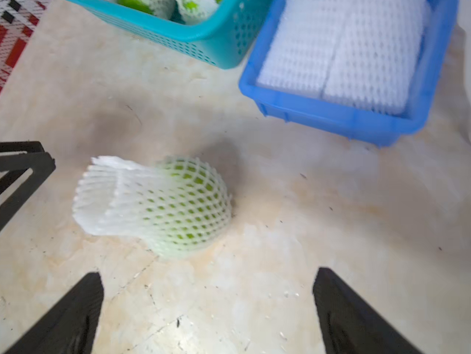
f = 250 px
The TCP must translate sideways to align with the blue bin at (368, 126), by 0.11 m to the right.
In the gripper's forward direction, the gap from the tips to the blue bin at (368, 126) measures 0.10 m.
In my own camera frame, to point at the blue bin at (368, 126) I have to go up.
